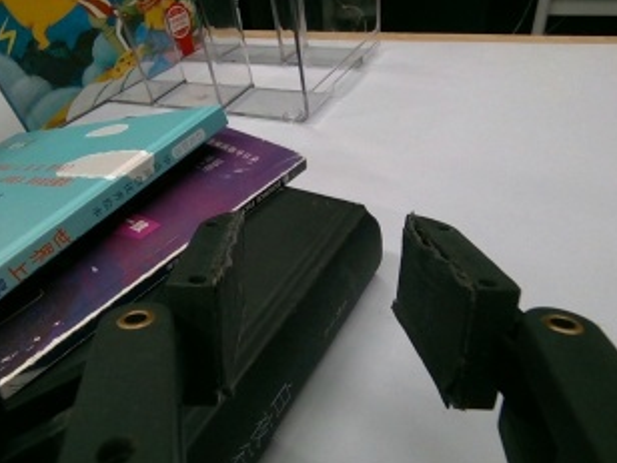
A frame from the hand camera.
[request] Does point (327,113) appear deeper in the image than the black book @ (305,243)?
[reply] yes
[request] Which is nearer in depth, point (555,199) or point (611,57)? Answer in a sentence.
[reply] Measured from the camera, the closer of point (555,199) and point (611,57) is point (555,199).
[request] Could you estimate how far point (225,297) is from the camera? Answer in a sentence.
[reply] By my estimate, point (225,297) is 3.2in from the camera.
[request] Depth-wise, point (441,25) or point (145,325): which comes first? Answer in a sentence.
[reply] Between point (145,325) and point (441,25), the nearer to the camera turns out to be point (145,325).
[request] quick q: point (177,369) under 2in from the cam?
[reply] no
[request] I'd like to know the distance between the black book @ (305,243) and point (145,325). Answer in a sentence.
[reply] Going straight from the black book @ (305,243) to point (145,325) covers 4.0in.
